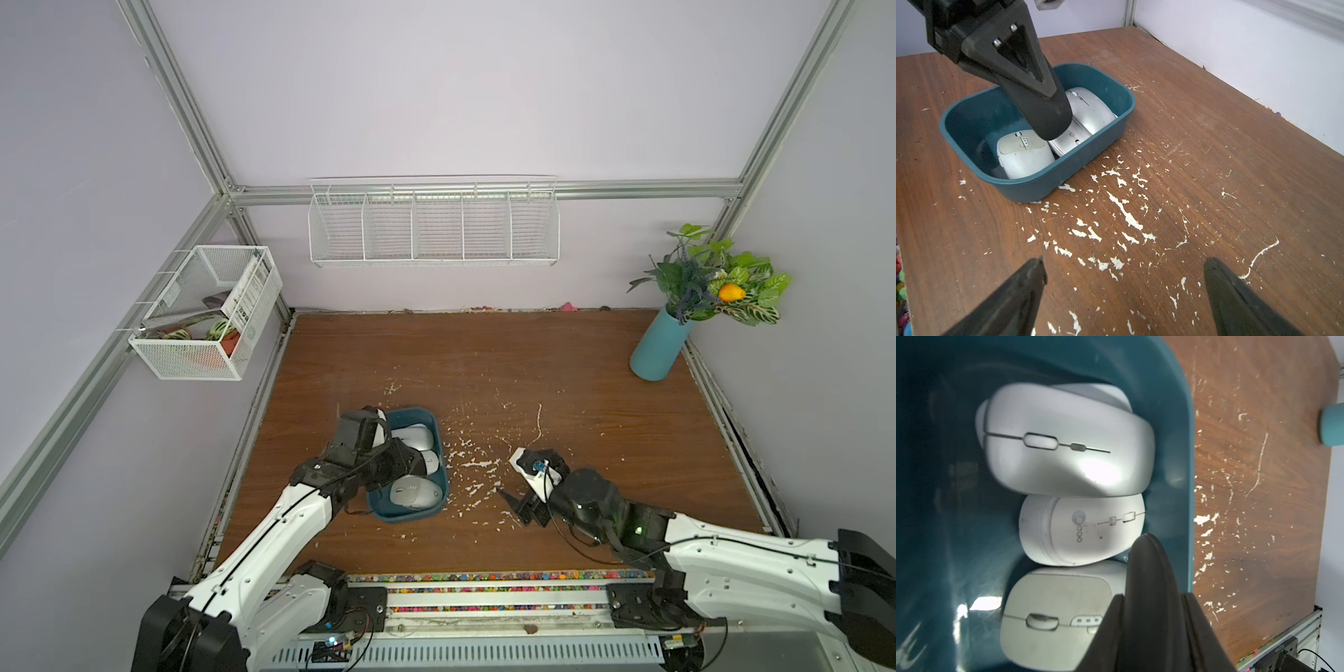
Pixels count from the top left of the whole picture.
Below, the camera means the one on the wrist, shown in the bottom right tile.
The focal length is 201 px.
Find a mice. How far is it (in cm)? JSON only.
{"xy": [1077, 528], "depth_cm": 13.2}
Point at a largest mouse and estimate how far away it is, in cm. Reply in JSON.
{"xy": [1064, 444], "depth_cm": 11.3}
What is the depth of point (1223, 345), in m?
0.265
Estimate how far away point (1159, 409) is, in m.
0.161
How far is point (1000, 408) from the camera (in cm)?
10.0
